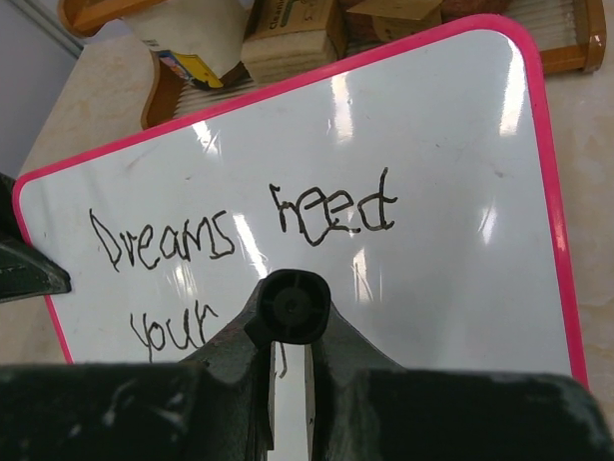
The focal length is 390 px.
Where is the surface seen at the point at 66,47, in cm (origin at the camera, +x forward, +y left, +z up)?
(77.3, 48.1, 36.5)

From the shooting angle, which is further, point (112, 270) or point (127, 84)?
point (127, 84)

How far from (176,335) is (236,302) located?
0.06 meters

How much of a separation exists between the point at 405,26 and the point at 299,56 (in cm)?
10.6

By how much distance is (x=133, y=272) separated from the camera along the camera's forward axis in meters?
0.26

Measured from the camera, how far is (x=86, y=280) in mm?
281

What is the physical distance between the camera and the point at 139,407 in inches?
1.25

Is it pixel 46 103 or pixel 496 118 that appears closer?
pixel 496 118

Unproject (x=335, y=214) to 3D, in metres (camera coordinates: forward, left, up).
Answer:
(0.205, -0.015, 0.008)

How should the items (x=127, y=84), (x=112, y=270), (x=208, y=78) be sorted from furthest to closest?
(x=127, y=84), (x=208, y=78), (x=112, y=270)

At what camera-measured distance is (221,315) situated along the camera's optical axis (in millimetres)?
244

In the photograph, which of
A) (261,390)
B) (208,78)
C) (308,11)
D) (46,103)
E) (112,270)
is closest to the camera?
(261,390)

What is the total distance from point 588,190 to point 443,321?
18.7cm

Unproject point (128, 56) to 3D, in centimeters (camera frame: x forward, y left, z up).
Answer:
(67.2, 31.0, 30.1)

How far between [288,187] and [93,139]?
530 millimetres

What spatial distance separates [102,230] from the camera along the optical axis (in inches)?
10.46

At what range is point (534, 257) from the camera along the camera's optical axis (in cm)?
17.6

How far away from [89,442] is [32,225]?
322 mm

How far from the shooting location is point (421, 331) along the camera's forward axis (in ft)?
0.66

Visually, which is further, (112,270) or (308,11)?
(308,11)

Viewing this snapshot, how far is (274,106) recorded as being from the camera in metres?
0.21

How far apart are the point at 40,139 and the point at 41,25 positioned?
23.0 centimetres

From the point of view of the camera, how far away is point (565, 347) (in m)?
0.18
